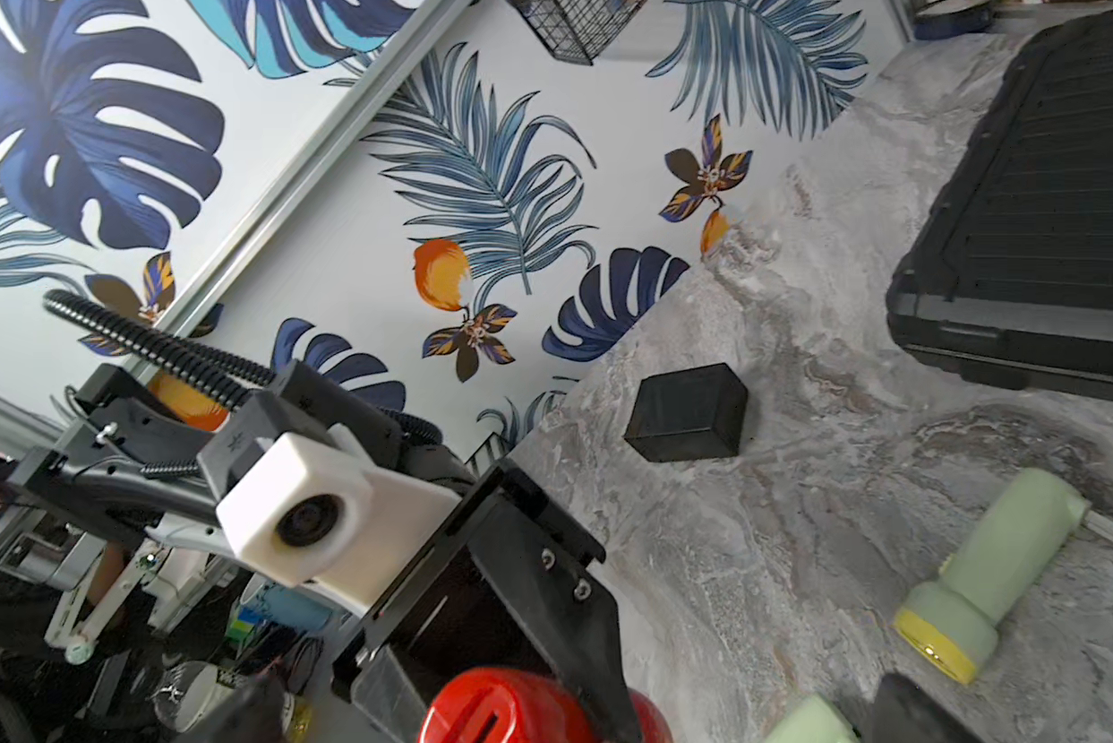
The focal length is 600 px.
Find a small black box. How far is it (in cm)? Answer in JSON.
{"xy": [687, 416], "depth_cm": 56.0}
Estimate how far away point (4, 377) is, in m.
0.645
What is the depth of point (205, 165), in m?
0.615
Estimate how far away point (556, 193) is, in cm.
74.8
